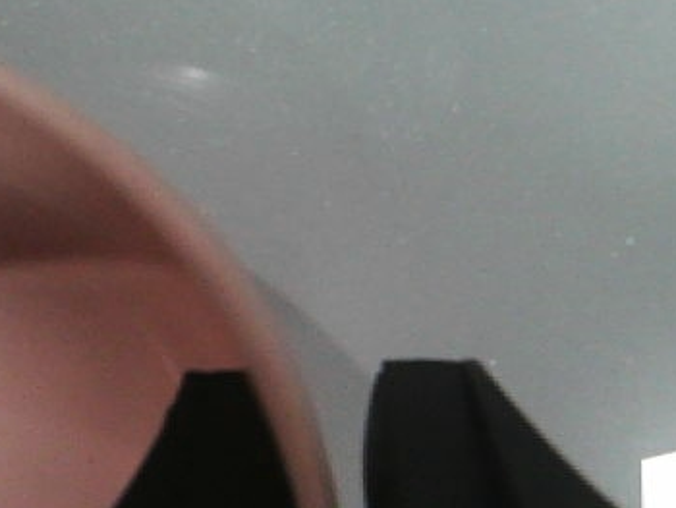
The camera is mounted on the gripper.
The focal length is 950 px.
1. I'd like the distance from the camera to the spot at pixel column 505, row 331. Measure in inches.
6.1 in
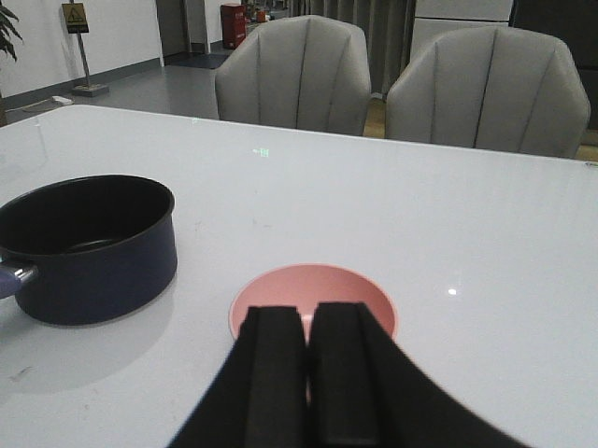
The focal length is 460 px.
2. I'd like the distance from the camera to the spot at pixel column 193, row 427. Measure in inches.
3.1 in
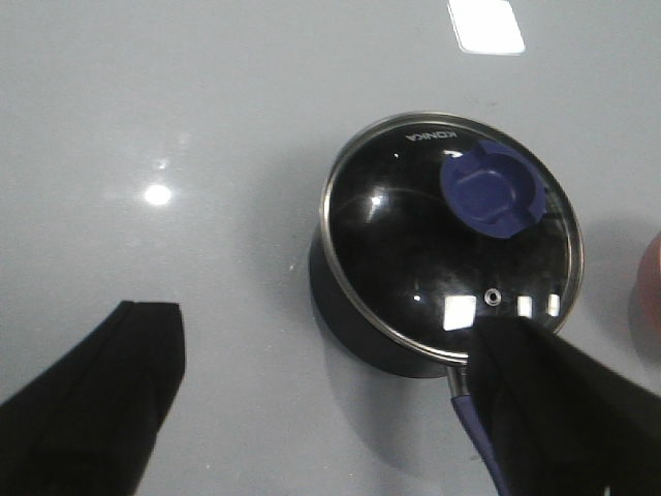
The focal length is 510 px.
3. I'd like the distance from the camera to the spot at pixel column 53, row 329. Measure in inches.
13.1 in
